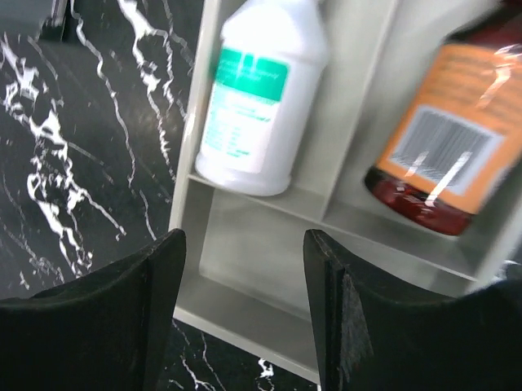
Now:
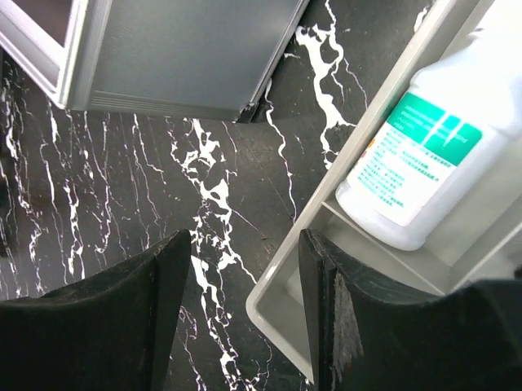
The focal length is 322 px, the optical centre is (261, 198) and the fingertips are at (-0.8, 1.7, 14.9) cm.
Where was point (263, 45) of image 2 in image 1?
out of view
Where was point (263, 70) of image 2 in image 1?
out of view
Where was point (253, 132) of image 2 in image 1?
[68, 53]
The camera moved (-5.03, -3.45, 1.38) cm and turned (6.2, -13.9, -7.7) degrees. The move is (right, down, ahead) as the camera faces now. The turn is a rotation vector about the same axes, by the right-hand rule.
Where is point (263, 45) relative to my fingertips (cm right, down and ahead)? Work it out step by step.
Match in image 1: out of view, so can't triangulate
Depth ≈ 17.5 cm
Right of the camera = (x − centre x) × depth / focal length = (263 − 261) × 17.5 / 322 = 0.1 cm
Down from the camera = (y − centre y) × depth / focal length = (45 − 198) × 17.5 / 322 = -8.3 cm
Offset = (right, down, depth) − fingertips = (0.1, -8.3, 17.5) − (-0.8, 1.7, 14.9) = (0.9, -10.0, 2.6) cm
Between the fingers? no
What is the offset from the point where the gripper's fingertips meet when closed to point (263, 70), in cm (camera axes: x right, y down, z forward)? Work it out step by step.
Match in image 1: out of view, so can't triangulate
Depth ≈ 18.9 cm
Right of the camera = (x − centre x) × depth / focal length = (263 − 261) × 18.9 / 322 = 0.1 cm
Down from the camera = (y − centre y) × depth / focal length = (70 − 198) × 18.9 / 322 = -7.5 cm
Offset = (right, down, depth) − fingertips = (0.1, -7.5, 18.9) − (-0.8, 1.7, 14.9) = (0.9, -9.2, 4.0) cm
Between the fingers? no
